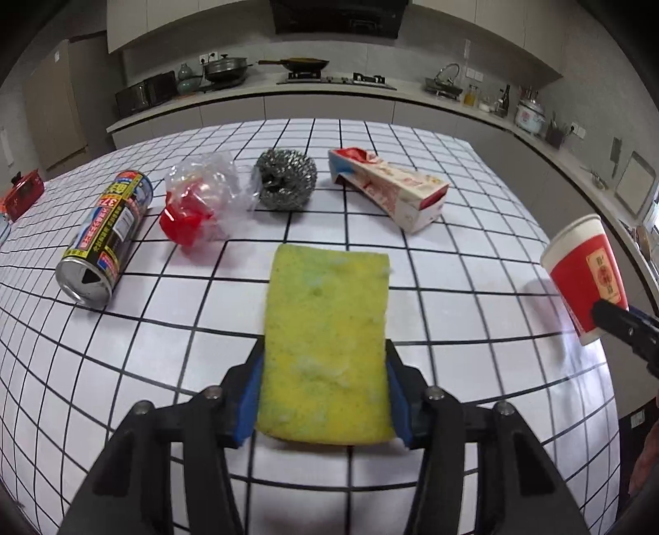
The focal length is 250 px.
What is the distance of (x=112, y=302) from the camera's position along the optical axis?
0.14 m

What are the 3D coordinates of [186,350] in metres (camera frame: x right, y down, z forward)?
(-0.077, 0.040, 0.126)

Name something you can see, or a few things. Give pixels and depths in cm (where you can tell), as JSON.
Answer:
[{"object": "crumpled plastic bag", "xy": [202, 202], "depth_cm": 14.9}, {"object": "flattened milk carton", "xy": [389, 189], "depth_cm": 18.9}, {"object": "checked tabletop", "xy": [474, 264], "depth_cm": 17.4}, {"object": "drink can", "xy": [105, 233]}, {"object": "yellow sponge", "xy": [328, 342], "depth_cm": 11.4}, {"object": "steel scourer", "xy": [285, 179], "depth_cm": 17.5}]

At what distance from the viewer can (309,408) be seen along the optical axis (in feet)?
0.32

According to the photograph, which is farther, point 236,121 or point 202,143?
point 236,121

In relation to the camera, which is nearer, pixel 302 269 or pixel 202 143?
pixel 302 269

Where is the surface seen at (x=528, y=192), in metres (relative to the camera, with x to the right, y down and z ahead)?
(1.276, -0.552, 1.100)

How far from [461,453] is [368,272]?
0.10 m

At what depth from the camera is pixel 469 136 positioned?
1245mm

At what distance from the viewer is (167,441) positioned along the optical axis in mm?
62

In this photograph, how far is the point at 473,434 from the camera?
6.3 cm

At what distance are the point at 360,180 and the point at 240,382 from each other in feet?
0.63

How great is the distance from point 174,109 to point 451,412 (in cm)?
190.5

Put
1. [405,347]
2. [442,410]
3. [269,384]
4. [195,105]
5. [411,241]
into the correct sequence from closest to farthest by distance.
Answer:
1. [442,410]
2. [269,384]
3. [405,347]
4. [411,241]
5. [195,105]

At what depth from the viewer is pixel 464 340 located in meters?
0.13

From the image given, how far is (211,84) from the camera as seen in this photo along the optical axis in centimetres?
125.6

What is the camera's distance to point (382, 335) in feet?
0.38

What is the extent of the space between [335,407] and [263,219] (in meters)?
0.15
